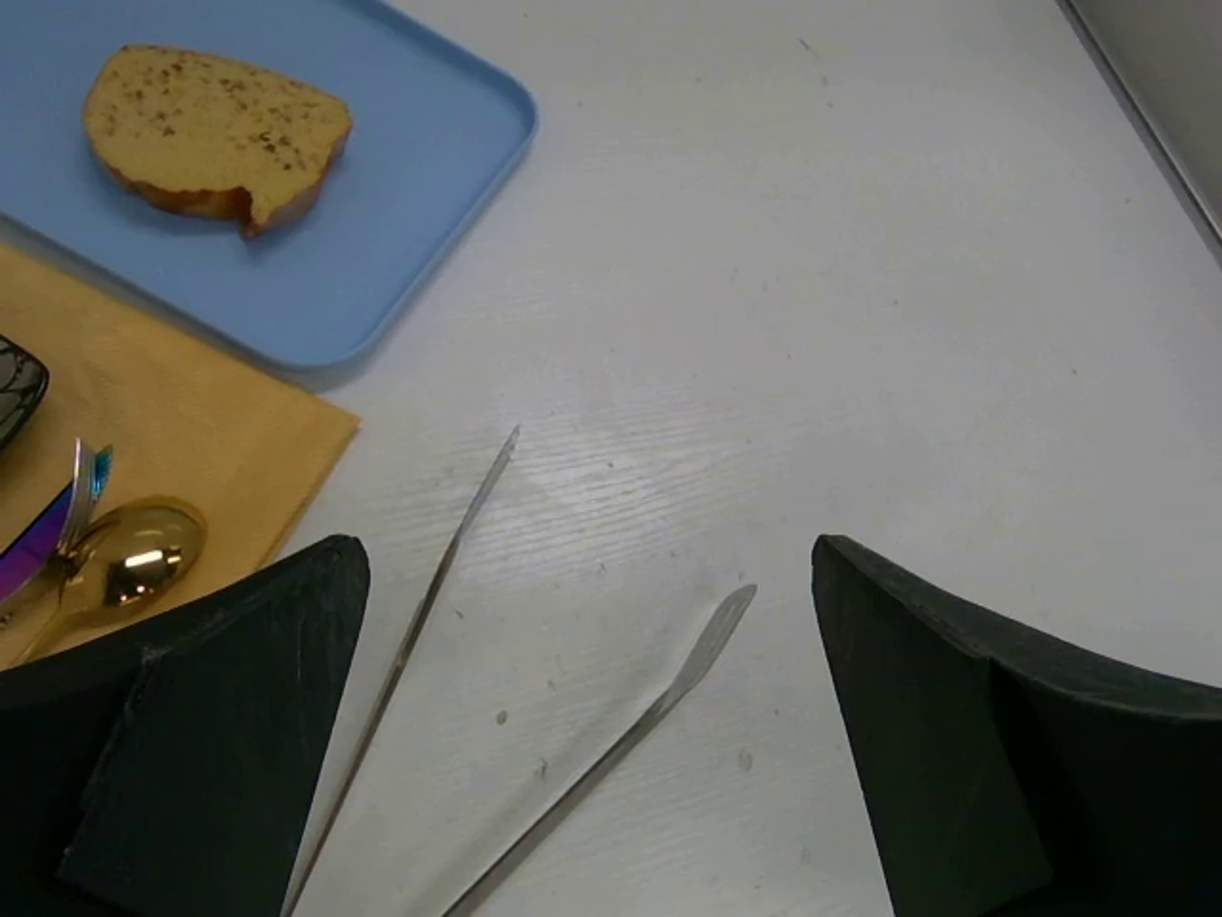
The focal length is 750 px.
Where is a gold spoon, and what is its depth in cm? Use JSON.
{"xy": [146, 543], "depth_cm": 29.6}
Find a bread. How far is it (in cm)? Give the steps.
Position in the image: (218, 138)
Edges: (89, 99), (325, 174)
Apparent size = sqrt((325 - 89)^2 + (174 - 99)^2) = 248 px
Real size ≈ 10.7 cm
Distance from the camera = focal length * real size / apparent size = 750 * 10.7 / 248 = 32.4 cm
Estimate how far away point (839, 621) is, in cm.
13.3
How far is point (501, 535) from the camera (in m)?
0.338
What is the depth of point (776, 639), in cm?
35.0
